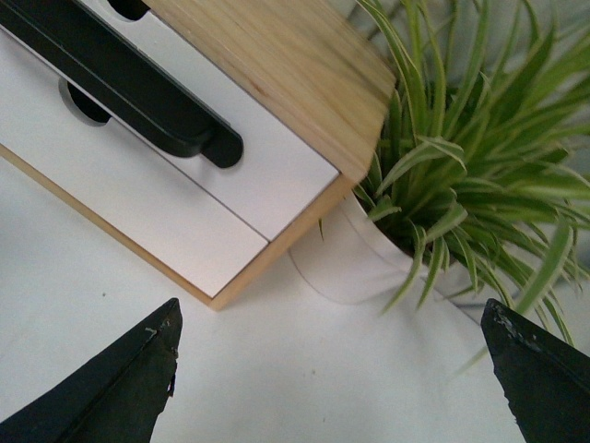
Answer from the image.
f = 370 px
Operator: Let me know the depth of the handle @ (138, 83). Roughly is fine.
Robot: Approx. 21 centimeters
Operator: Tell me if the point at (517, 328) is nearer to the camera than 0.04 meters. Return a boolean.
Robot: False
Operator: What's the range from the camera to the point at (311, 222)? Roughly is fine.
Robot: Approx. 25 centimeters
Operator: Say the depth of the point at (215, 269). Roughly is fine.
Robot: Approx. 31 centimeters
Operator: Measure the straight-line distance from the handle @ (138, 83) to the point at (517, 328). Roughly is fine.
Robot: Approx. 22 centimeters
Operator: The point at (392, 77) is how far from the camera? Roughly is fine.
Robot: Approx. 38 centimeters
